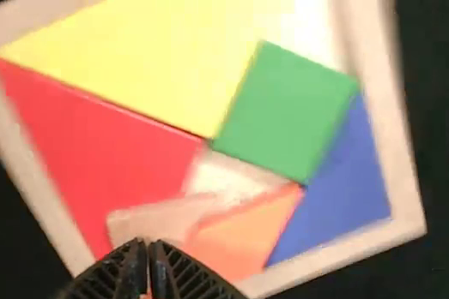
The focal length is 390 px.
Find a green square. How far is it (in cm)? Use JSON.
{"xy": [290, 104], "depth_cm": 12.2}
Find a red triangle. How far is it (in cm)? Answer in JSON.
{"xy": [111, 158], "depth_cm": 12.4}
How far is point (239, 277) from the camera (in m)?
0.138
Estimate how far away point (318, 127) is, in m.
0.124
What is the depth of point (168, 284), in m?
0.111
